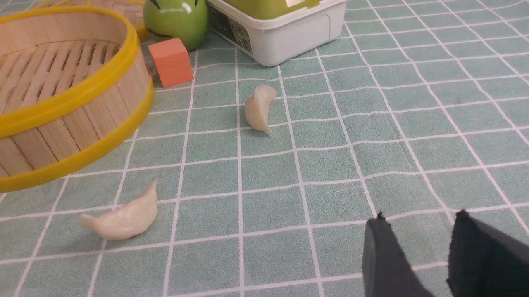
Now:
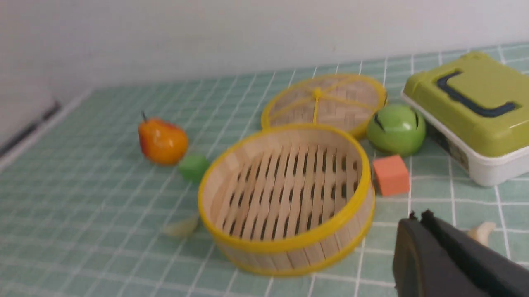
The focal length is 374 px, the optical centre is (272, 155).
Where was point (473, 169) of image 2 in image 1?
[254, 44]
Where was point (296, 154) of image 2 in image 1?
[56, 51]
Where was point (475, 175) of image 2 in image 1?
[256, 51]
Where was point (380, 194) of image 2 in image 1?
[160, 85]
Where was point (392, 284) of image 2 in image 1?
[166, 164]
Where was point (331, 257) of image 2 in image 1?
[89, 148]
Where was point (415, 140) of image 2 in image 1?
[196, 22]
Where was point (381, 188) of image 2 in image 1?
[160, 75]
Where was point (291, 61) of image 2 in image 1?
out of view
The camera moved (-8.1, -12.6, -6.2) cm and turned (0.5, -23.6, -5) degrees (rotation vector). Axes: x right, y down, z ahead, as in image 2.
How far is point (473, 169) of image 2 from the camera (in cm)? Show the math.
Same point in image 1: (254, 44)
Lens distortion: small
Corrected for the turn = (254, 44) rotated by (-0.5, 23.6, 5) degrees = (425, 45)
Parallax in y = 45 - 169 = -124 px
Pixels from centre = 45 - 155 = -110 px
Depth = (focal length · move down - pixels from centre · move ahead) / parallax = (374 · (-12.6) - (-110) · (-6.2)) / (-124) = (-4712.4 - 682) / (-124) = -5394.4 / (-124) = 43.5 cm
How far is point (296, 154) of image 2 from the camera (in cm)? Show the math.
Same point in image 1: (56, 51)
Lens distortion: small
Corrected for the turn = (56, 51) rotated by (-0.5, 23.6, 5) degrees = (238, 57)
Parallax in y = 57 - 154 = -97 px
Pixels from centre = 57 - 155 = -98 px
Depth = (focal length · move down - pixels from centre · move ahead) / parallax = (374 · (-12.6) - (-98) · (-6.2)) / (-97) = (-4712.4 - 607.6) / (-97) = -5320 / (-97) = 54.8 cm
